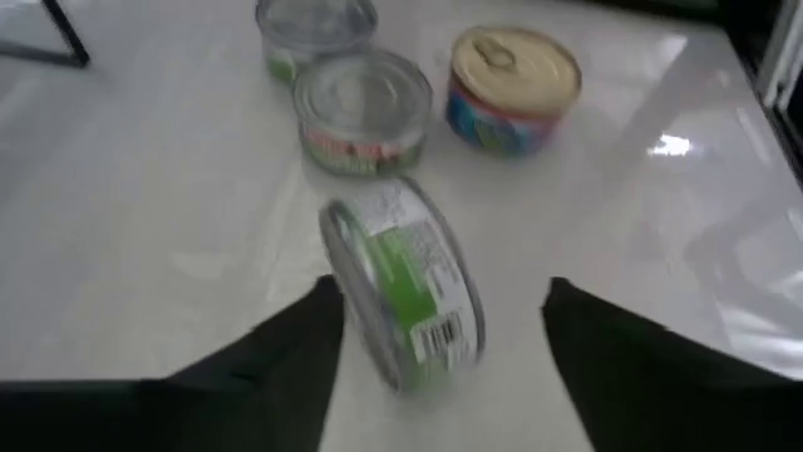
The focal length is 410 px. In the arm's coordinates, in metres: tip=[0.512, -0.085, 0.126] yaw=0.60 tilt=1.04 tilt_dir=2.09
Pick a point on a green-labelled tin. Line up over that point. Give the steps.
Green-labelled tin: at (404, 299)
Where the gripper would land: (427, 342)
Offset right in the picture ≈ -0.008 m
Offset up in the picture ≈ 0.009 m
Picture right, in the arm's axes = (cos(yaw), sin(yaw)) = (cos(0.60), sin(0.60)) = (0.825, 0.565)
Picture up, in the arm's axes = (-sin(yaw), cos(yaw)) = (-0.565, 0.825)
Move = offset right · picture right + offset up · picture up = -0.008 · (0.825, 0.565) + 0.009 · (-0.565, 0.825) = (-0.012, 0.003) m
Goal = tip + move = (0.512, -0.085) + (-0.012, 0.003) = (0.500, -0.082) m
Length of the move = √((-0.012)² + 0.003²) = 0.012 m
Lined up before the move (within 0.02 m)? 0.012 < 0.02, so yes
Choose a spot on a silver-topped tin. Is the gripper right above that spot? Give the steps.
Silver-topped tin: at (364, 112)
Where the gripper would land: (427, 342)
Offset right in the picture ≈ -0.029 m
Offset up in the picture ≈ 0.149 m
Picture right, in the arm's axes = (cos(yaw), sin(yaw)) = (cos(0.60), sin(0.60)) = (0.825, 0.565)
Picture up, in the arm's axes = (-sin(yaw), cos(yaw)) = (-0.565, 0.825)
Move = offset right · picture right + offset up · picture up = -0.029 · (0.825, 0.565) + 0.149 · (-0.565, 0.825) = (-0.108, 0.107) m
Goal = tip + move = (0.512, -0.085) + (-0.108, 0.107) = (0.404, 0.022) m
Length of the move = √((-0.108)² + 0.107²) = 0.152 m
Lined up (within 0.02 m)? 0.152 ≥ 0.02, so no
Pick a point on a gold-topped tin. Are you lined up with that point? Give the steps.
Gold-topped tin: at (515, 87)
Where the gripper would land: (427, 342)
Offset right in the picture ≈ 0.063 m
Offset up in the picture ≈ 0.173 m
Picture right, in the arm's axes = (cos(yaw), sin(yaw)) = (cos(0.60), sin(0.60)) = (0.825, 0.565)
Picture up, in the arm's axes = (-sin(yaw), cos(yaw)) = (-0.565, 0.825)
Move = offset right · picture right + offset up · picture up = 0.063 · (0.825, 0.565) + 0.173 · (-0.565, 0.825) = (-0.046, 0.178) m
Goal = tip + move = (0.512, -0.085) + (-0.046, 0.178) = (0.466, 0.093) m
Length of the move = √((-0.046)² + 0.178²) = 0.184 m
Lined up (within 0.02 m)? 0.184 ≥ 0.02, so no
